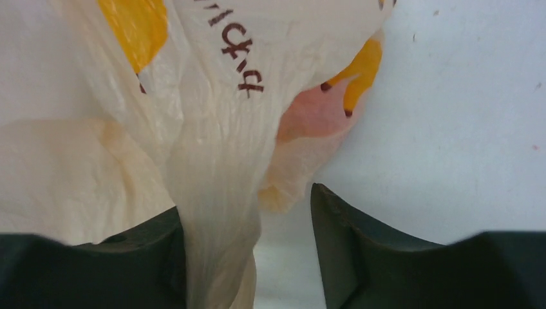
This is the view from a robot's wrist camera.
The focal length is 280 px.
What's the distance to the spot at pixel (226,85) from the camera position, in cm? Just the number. 10.3
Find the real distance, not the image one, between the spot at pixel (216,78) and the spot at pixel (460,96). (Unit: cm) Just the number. 22.9
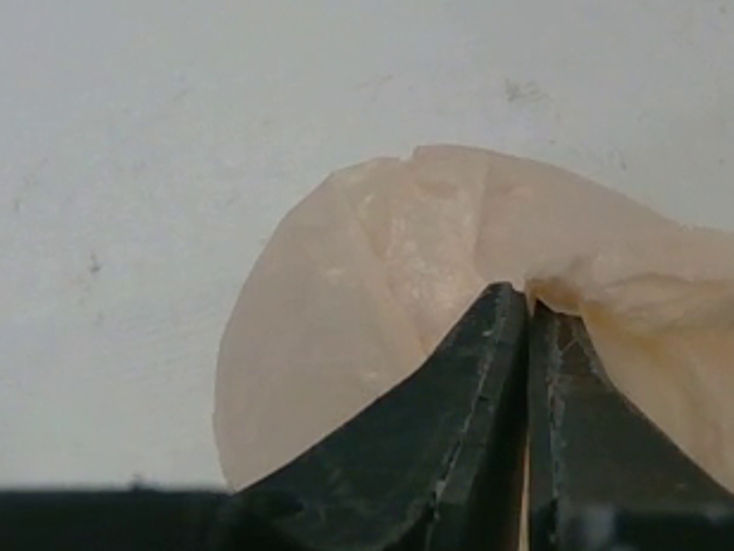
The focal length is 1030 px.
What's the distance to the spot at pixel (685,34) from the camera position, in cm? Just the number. 46.4
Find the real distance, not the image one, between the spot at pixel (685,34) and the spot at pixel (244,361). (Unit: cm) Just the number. 24.8
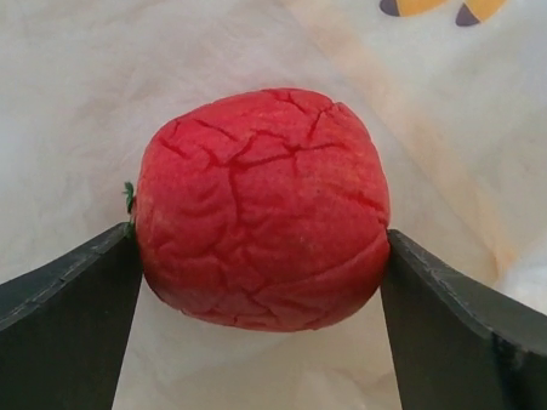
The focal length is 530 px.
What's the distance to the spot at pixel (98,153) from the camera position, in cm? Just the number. 16.5
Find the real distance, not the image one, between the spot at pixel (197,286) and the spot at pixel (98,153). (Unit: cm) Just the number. 6.8
